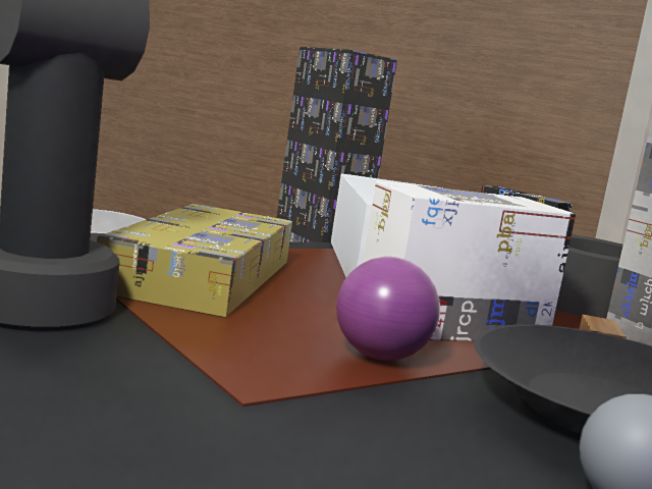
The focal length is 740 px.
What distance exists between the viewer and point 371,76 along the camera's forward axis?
231.3 centimetres

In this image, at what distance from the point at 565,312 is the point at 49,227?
38.5cm

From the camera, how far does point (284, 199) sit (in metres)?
2.548

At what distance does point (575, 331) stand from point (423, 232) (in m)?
0.113

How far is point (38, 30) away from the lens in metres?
0.347

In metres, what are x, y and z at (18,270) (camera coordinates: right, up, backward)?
(-0.150, -0.013, -0.367)

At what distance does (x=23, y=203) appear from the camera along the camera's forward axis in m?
0.376

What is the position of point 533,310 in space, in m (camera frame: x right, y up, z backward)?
(0.133, -0.042, -0.471)

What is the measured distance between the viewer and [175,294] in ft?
1.444

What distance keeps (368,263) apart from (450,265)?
0.071 m

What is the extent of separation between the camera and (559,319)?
0.549 metres

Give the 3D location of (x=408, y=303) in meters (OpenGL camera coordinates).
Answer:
(0.042, -0.030, -0.377)

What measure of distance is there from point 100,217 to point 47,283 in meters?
0.204

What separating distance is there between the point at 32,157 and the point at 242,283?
149 millimetres

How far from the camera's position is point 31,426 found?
0.925ft

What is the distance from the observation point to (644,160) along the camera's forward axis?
0.507 meters

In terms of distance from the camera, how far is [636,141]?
235.2cm
